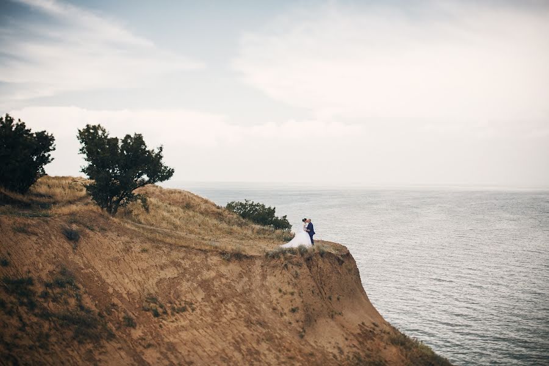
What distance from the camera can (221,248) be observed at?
88.2 feet

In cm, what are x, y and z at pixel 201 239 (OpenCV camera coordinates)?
(-626, 484, 3002)

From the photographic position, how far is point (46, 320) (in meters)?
17.5

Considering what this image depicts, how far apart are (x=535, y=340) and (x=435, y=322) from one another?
8.35m

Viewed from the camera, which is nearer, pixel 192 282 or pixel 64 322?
pixel 64 322

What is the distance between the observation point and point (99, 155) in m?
29.8

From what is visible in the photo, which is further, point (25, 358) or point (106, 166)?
point (106, 166)

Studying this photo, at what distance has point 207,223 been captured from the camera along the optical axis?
40844 mm

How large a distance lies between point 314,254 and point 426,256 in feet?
142

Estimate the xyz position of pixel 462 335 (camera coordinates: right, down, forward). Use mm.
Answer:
(17804, 14504, 33188)

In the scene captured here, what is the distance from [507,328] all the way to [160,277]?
33.2m

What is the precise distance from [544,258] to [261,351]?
194ft

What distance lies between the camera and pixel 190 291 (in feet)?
75.2

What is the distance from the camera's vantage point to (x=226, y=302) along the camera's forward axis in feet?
75.9

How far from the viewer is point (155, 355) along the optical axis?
61.2 ft

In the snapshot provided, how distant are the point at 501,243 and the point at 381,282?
39.1 m

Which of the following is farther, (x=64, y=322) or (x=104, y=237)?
(x=104, y=237)

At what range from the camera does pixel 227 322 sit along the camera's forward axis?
22062mm

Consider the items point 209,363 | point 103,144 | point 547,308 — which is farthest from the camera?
point 547,308

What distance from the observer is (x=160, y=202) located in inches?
1841

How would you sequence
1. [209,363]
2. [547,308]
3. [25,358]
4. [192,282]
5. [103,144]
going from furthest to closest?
[547,308], [103,144], [192,282], [209,363], [25,358]

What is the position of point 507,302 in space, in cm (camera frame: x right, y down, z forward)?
(2665, 1369, 3994)

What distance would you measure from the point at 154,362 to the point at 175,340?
1.72 metres
